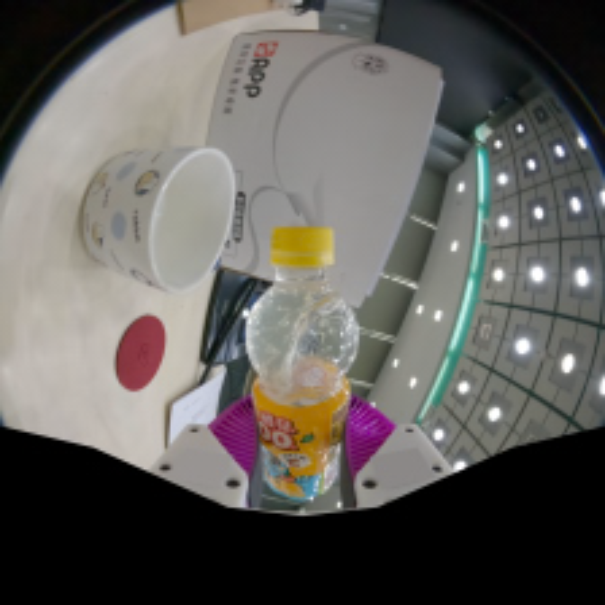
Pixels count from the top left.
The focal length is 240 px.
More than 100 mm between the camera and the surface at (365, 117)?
Yes

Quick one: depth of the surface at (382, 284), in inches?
195.6

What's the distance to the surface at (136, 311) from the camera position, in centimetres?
18.8

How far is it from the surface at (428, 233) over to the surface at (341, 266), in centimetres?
524.7

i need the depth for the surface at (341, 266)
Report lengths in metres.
0.251

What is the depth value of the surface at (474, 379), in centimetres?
215.8

